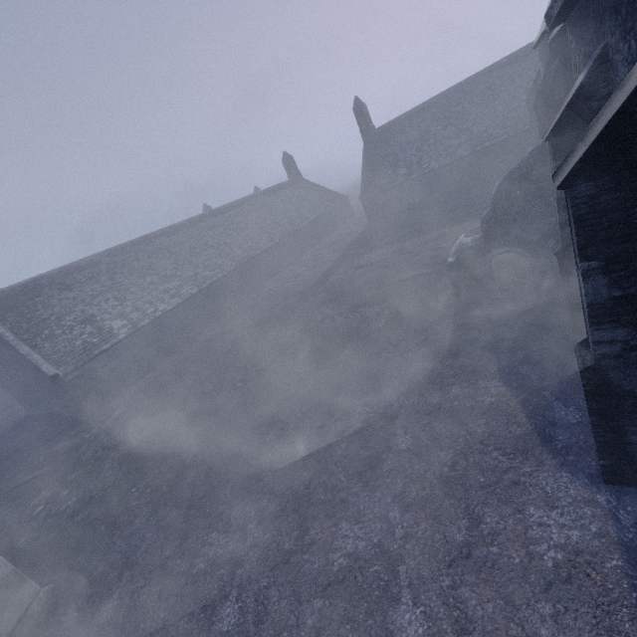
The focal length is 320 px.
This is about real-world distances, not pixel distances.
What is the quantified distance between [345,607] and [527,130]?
34.5 m

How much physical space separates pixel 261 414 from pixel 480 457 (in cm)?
717

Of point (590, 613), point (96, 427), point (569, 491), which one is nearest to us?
point (590, 613)

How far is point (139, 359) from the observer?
73.3 feet

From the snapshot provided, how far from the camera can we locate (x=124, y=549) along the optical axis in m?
8.30

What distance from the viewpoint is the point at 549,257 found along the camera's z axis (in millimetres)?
10438

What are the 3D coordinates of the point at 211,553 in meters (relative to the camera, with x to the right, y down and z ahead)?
(-2.37, 5.22, 7.06)

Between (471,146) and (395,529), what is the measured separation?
3345 cm

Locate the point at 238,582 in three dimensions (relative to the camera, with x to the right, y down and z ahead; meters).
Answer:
(-1.57, 5.16, 6.22)

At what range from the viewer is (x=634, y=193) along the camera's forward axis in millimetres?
3143

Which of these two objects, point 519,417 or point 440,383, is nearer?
point 519,417

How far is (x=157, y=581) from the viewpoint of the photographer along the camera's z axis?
7.03 meters

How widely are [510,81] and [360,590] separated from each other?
39.2 meters

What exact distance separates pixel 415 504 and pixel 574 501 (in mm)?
2519

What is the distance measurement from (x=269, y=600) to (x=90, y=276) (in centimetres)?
2697

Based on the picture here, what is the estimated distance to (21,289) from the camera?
2239 centimetres

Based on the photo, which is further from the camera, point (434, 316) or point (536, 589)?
point (434, 316)

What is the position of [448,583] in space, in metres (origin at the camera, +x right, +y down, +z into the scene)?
(1.96, 4.00, 4.80)

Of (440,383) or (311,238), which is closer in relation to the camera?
(440,383)

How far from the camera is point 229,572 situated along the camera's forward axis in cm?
648

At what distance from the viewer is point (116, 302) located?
23.6m

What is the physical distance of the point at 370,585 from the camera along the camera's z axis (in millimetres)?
5215

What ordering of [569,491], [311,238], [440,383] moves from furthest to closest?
1. [311,238]
2. [440,383]
3. [569,491]
